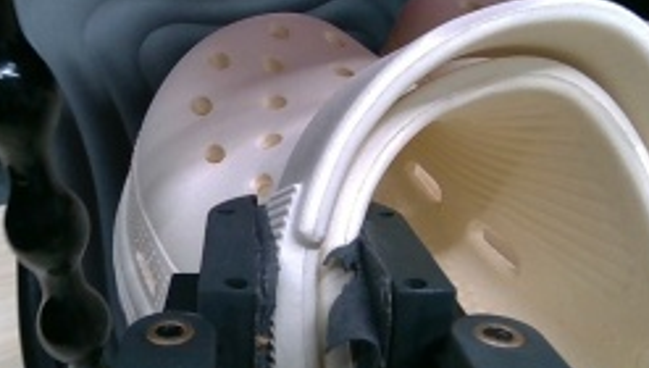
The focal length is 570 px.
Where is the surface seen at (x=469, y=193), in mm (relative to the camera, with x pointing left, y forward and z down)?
(-44, 184, 3)

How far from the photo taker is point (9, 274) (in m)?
0.378

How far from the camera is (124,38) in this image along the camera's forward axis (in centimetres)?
26.7

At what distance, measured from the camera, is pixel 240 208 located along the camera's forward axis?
0.104 m

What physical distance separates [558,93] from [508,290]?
85 millimetres

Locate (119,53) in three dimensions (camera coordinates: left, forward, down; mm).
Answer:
(97, 263, -61)

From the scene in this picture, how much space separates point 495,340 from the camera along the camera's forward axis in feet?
0.243

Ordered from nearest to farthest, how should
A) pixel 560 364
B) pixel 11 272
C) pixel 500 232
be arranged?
pixel 560 364 → pixel 500 232 → pixel 11 272

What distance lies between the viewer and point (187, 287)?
0.290 ft

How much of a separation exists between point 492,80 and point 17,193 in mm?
88

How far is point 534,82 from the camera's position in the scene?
0.355 feet

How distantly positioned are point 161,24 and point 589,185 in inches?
8.32

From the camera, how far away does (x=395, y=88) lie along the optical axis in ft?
0.300

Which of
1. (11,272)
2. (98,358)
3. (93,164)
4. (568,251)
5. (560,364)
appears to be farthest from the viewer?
(11,272)

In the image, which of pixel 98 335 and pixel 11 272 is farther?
pixel 11 272

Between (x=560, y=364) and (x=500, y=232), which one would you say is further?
(x=500, y=232)

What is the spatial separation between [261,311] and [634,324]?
10.4 cm

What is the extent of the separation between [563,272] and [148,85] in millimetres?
188

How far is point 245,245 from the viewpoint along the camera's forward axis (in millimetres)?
89

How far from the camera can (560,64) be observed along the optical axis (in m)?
0.111

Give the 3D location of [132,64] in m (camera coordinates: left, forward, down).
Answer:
(0.090, 0.262, -0.056)

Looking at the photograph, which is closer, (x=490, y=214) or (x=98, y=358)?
(x=98, y=358)
